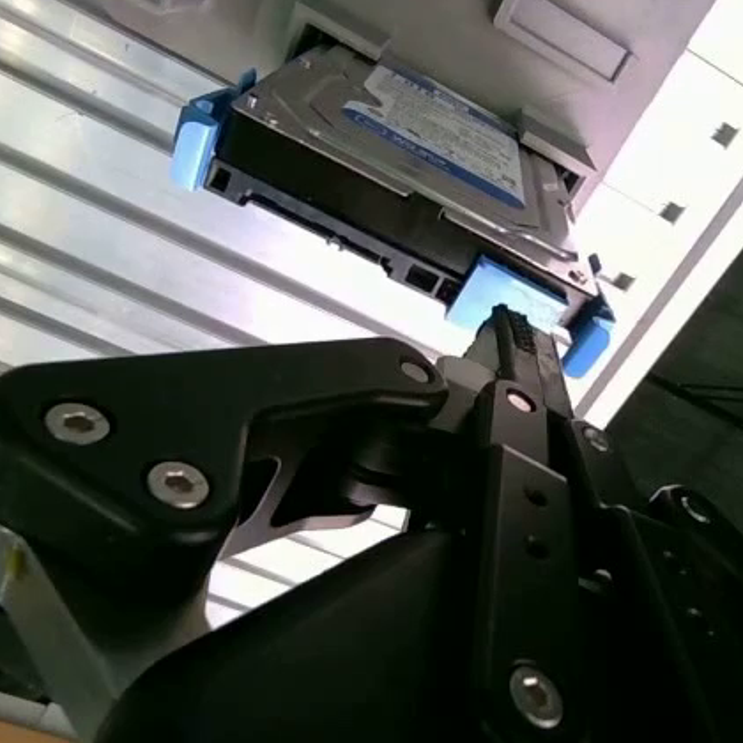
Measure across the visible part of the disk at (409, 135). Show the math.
Physical size ≈ 9.6 cm
Endpoints: (280, 67), (568, 219)
Apparent size = √((568 − 280)² + (219 − 67)²) = 326 px
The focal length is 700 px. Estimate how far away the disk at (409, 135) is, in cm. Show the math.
Distance = focal length × physical size ÷ apparent size = 700 × 9.6 ÷ 326 = 20.6 cm
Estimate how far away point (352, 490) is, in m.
0.109
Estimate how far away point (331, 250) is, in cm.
33.9
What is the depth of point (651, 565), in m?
0.090
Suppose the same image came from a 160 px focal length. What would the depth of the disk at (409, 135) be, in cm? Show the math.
Distance = focal length × physical size ÷ apparent size = 160 × 9.6 ÷ 326 = 4.7 cm
